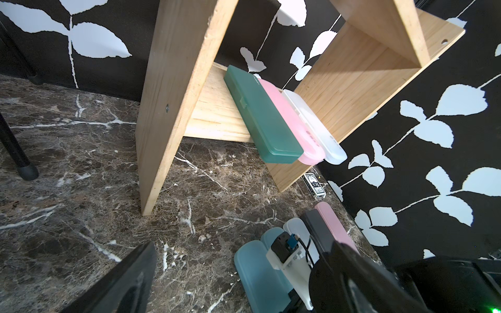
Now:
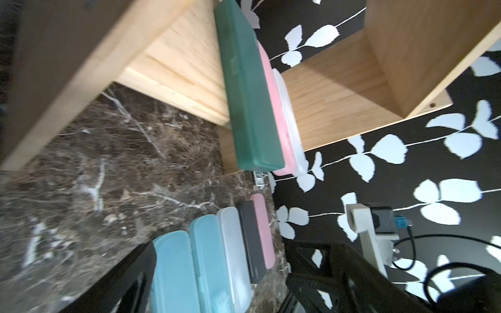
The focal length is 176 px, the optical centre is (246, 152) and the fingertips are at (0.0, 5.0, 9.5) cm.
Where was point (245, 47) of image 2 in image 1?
[247, 88]
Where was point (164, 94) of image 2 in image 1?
[206, 134]
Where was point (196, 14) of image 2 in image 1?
[213, 87]
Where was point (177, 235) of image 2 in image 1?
[251, 245]
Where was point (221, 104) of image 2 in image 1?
[241, 128]
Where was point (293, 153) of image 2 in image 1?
[319, 143]
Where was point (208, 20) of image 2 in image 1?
[221, 86]
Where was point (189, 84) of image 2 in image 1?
[217, 124]
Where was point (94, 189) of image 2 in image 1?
[188, 219]
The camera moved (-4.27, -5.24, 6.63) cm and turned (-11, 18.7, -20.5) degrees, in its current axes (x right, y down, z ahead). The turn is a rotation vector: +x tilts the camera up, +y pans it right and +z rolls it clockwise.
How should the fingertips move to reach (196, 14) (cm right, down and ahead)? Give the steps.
In image 1: (213, 87)
Lens distortion: small, but non-square pixels can throw off triangulation
Estimated depth ≈ 17.6 cm
Right of the camera ≈ -5.0 cm
Down from the camera ≈ -12.9 cm
From the fingertips = (right, down, depth) − fingertips = (-5.0, -12.9, 17.6) − (0.0, 5.0, 9.5) = (-5.0, -17.9, 8.1) cm
Between the fingers? no
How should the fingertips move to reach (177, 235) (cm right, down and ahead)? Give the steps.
In image 1: (251, 245)
Lens distortion: small
Without the rotation = (251, 245) rotated by (11, -18.7, 20.5) degrees = (167, 196)
Shift in y = 196 − 235 = -39 px
Pixels from centre = 196 − 152 = 44 px
Depth = (focal length × move down − pixels from centre × move ahead) ÷ shift = (176 × (-5.24) − 44 × 6.63) ÷ (-39) = (-922.24 − 291.72) ÷ (-39) = -1213.96 ÷ (-39) = 31.1 cm
Right of the camera ≈ -12.2 cm
Down from the camera ≈ 13.8 cm
From the fingertips = (right, down, depth) − fingertips = (-12.2, 13.8, 31.1) − (0.0, 5.0, 9.5) = (-12.2, 8.8, 21.6) cm
Between the fingers? no
